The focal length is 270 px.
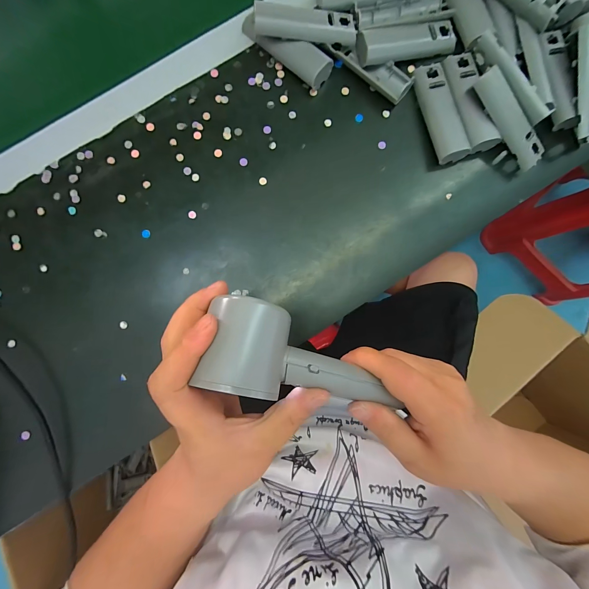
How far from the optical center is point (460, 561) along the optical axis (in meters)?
0.203

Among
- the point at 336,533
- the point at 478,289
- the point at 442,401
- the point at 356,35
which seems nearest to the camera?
the point at 442,401

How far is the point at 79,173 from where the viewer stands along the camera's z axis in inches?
11.46

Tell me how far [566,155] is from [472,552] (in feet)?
1.311

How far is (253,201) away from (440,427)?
10.13 inches

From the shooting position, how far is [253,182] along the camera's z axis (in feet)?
0.958

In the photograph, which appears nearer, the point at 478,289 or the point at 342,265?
the point at 342,265

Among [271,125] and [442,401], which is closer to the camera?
[442,401]

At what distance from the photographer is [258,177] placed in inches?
11.49

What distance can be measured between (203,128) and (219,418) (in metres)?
0.288

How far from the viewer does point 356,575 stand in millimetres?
195

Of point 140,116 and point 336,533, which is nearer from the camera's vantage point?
point 336,533

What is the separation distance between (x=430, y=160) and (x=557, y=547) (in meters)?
0.387

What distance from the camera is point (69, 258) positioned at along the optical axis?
0.286 metres

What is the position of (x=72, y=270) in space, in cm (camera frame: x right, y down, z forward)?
(-23.3, -2.5, 28.7)

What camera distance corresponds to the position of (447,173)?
11.71 inches

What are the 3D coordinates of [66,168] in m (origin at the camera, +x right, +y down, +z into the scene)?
(-0.241, -0.134, 0.289)

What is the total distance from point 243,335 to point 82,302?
0.770 ft

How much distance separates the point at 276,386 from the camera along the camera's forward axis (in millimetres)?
170

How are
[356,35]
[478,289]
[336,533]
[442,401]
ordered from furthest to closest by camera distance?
[478,289], [356,35], [336,533], [442,401]

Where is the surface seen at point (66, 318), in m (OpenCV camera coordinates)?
(-0.244, 0.025, 0.292)

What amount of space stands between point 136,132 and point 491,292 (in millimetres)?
1380

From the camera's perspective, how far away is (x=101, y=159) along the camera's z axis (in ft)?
0.957
